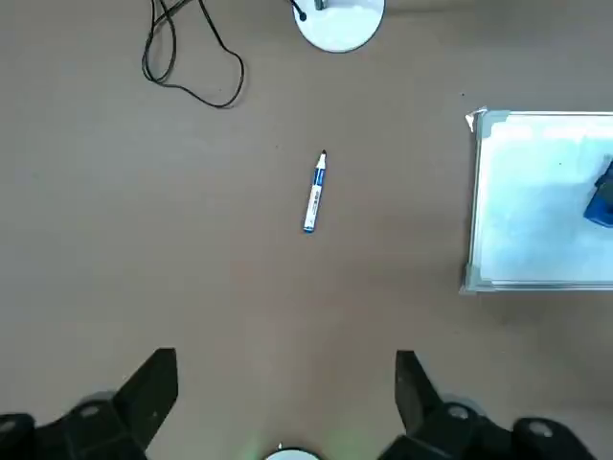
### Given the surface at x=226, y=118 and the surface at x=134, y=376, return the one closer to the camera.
The surface at x=134, y=376

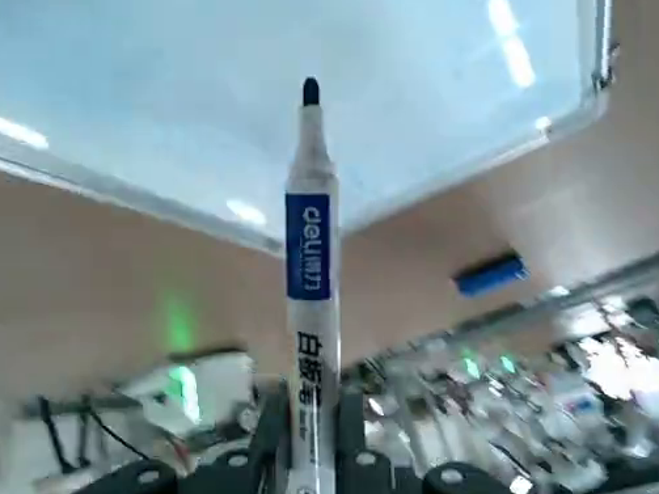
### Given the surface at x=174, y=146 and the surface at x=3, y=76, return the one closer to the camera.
The surface at x=3, y=76

